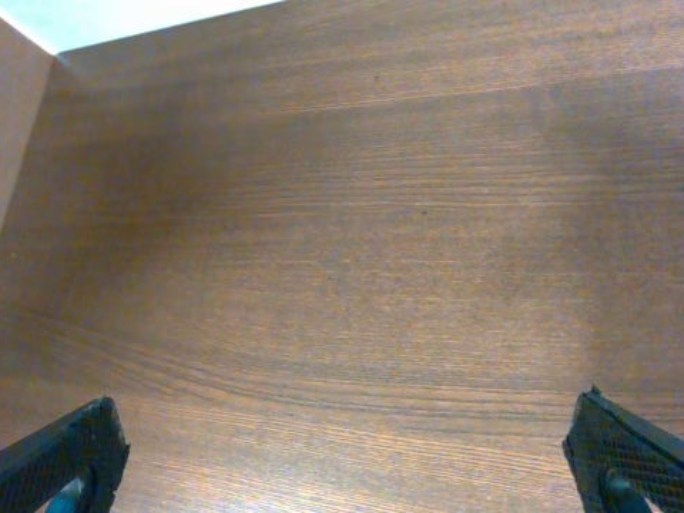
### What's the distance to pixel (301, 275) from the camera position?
approximately 405 mm

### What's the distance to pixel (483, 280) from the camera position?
approximately 347 mm

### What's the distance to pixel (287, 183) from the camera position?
approximately 439 mm

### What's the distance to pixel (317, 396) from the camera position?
approximately 369 mm

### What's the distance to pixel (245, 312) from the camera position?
approximately 415 mm

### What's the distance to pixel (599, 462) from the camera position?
approximately 83 mm

